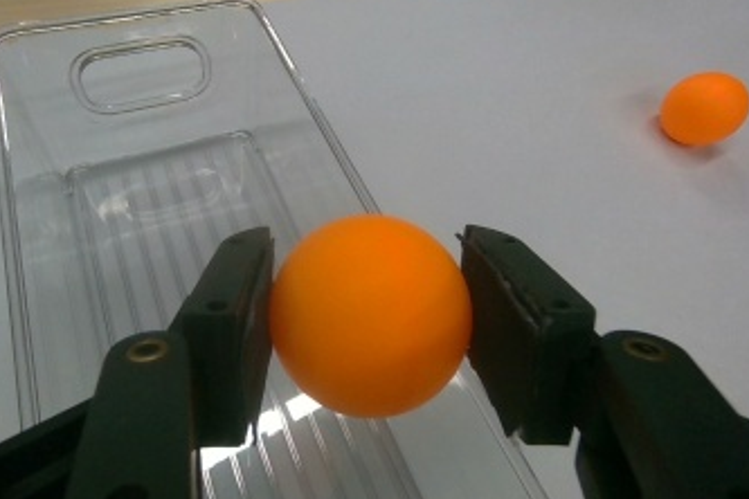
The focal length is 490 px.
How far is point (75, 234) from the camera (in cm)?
21.3
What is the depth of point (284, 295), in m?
0.085
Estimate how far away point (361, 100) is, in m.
0.278
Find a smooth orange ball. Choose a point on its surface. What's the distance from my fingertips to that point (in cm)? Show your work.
Where the fingertips would meet: pixel (361, 268), depth: about 11.4 cm
Smooth orange ball: pixel (705, 106), depth: about 26.2 cm
Forward = object depth - fingertip depth = 26.2 - 11.4 = 14.8 cm
Right of the fingertips: about 19.9 cm
Down from the fingertips: about -7.8 cm
Distance = sqrt(forward^2 + right^2 + down^2) = sqrt(14.8^2 + 19.9^2 + (-7.8)^2) = 26.0 cm
